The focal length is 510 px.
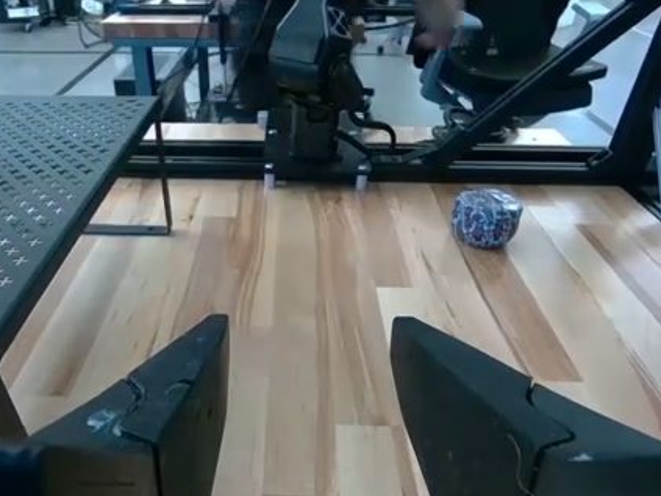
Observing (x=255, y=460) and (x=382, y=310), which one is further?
(x=382, y=310)

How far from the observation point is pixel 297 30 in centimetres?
51.5

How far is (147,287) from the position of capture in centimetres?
42.2

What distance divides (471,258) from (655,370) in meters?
0.163

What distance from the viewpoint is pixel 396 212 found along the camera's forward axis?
1.825ft

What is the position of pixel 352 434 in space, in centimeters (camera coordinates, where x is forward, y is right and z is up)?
(31.9, 1.3, -11.7)

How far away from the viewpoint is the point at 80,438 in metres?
0.056

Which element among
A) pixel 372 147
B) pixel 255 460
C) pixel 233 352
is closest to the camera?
pixel 255 460

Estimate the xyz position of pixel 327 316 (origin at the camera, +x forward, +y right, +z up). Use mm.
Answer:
(410, -4, -55)

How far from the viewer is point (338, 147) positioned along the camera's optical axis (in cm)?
60.8

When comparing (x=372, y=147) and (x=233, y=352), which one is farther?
(x=372, y=147)

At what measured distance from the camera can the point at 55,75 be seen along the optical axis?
3105 mm

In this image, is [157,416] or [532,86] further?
[532,86]

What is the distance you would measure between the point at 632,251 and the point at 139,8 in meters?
1.463

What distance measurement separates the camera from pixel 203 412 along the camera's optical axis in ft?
0.256

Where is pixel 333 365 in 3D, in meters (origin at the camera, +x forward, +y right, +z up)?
(0.366, 0.001, -0.085)

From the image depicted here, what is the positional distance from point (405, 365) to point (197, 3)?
5.373 feet

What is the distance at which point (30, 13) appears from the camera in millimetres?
4217

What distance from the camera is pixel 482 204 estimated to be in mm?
493

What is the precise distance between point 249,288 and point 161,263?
0.090 m

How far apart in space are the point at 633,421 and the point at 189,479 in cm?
35.9

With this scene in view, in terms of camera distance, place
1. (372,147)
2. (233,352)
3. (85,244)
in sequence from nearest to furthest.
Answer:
1. (233,352)
2. (85,244)
3. (372,147)

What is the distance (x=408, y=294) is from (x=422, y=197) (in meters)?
0.180
